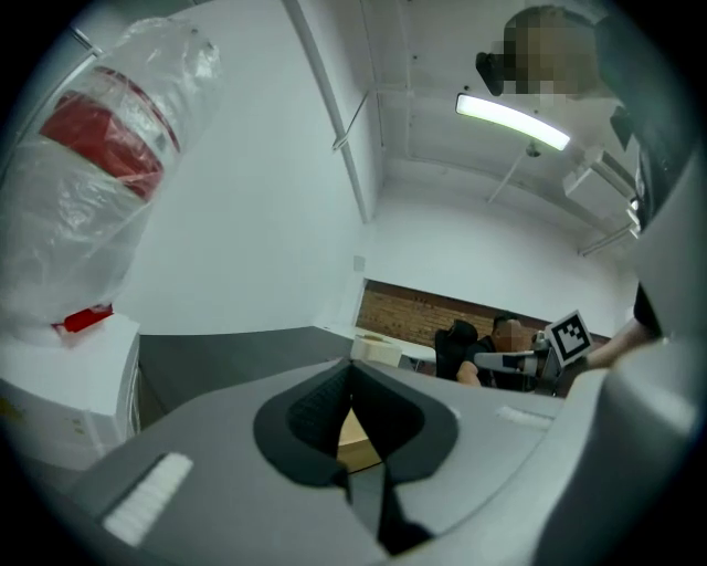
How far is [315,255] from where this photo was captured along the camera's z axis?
1149 millimetres

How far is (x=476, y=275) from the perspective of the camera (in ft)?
6.240

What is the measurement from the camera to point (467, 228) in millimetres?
2033

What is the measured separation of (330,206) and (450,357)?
1.424 m

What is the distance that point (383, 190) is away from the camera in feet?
7.907

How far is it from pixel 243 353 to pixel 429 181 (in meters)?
2.965

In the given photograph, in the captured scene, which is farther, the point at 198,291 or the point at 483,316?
the point at 483,316

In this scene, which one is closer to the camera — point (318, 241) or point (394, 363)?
point (394, 363)

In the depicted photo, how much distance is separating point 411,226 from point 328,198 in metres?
1.491

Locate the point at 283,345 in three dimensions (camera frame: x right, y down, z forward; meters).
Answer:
(-0.305, 0.272, 0.690)

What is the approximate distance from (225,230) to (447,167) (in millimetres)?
2626

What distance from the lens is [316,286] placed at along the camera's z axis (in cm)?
127.7

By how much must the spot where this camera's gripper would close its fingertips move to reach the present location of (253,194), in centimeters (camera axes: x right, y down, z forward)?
(-38.9, -40.5, 43.8)

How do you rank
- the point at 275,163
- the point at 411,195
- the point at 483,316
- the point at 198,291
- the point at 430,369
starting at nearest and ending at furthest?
1. the point at 198,291
2. the point at 275,163
3. the point at 430,369
4. the point at 483,316
5. the point at 411,195

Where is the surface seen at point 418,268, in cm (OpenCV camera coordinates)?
(86.0, -21.3, 207.9)

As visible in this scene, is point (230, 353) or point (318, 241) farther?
point (318, 241)

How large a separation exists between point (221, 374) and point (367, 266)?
6.623ft

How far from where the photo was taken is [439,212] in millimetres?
2162

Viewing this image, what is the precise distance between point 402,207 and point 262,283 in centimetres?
226.2

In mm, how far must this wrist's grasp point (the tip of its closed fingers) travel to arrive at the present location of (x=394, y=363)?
685

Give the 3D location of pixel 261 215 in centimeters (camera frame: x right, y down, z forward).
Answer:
(-37.7, -29.0, 61.8)

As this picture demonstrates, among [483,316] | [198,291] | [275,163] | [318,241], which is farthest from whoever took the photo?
[483,316]

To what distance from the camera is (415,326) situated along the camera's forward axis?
209.4cm

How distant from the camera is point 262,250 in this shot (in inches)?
26.66

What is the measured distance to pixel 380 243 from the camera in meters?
2.235

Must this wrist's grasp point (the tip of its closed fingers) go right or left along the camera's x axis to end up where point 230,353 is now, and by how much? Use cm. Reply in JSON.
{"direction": "left", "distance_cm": 38.9}

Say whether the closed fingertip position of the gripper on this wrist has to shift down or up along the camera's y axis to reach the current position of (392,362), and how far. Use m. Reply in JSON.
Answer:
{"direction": "down", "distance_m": 0.291}
